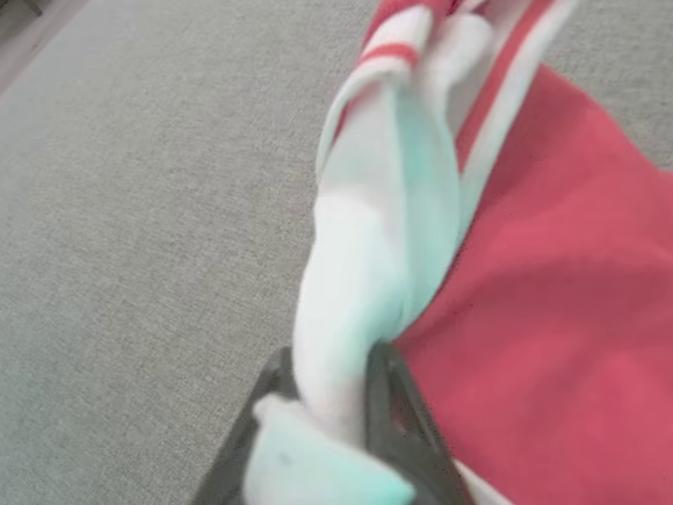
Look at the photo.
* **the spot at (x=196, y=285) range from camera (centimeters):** 23.4
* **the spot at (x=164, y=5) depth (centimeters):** 44.0
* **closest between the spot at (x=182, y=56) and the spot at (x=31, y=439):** spot at (x=31, y=439)
